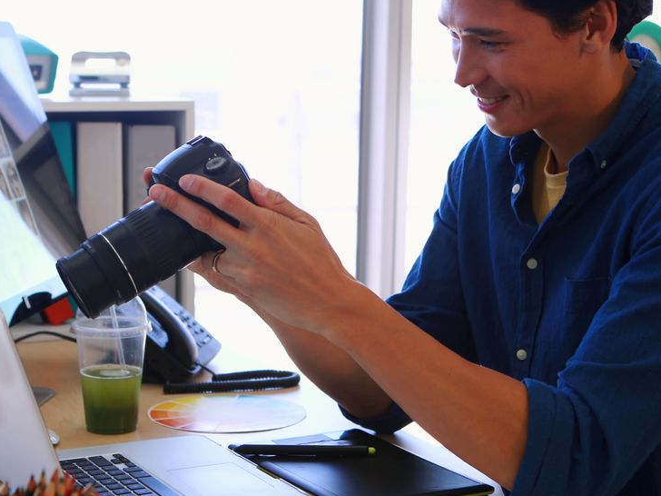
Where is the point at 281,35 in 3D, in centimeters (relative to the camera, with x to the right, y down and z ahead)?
(-13, -57, 281)

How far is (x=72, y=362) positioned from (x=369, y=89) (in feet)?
5.48

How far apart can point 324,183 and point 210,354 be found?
5.20ft

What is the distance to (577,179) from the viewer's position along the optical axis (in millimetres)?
1108

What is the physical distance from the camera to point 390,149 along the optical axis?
290 centimetres

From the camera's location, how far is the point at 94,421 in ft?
3.75

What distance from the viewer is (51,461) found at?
84 centimetres

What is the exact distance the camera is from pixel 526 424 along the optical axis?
94cm

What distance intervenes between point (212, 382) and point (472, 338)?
13.2 inches

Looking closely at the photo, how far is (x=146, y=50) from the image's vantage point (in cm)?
263

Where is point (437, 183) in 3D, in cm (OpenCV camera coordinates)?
(32, -19, 312)

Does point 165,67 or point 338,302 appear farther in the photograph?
point 165,67

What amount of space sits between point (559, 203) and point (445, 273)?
0.22 m

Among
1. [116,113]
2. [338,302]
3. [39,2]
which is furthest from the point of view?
[39,2]

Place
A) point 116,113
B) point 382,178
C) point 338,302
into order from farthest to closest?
point 382,178
point 116,113
point 338,302

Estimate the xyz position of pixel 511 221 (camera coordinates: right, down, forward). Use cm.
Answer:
(21, -3, 122)

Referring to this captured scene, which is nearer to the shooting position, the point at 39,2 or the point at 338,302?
the point at 338,302

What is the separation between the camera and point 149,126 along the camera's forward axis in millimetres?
1821

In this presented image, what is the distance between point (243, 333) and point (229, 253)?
216 cm

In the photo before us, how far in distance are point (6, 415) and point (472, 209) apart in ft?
2.10

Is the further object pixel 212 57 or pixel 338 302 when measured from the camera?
pixel 212 57

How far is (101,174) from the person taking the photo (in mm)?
1797

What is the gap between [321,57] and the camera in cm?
289
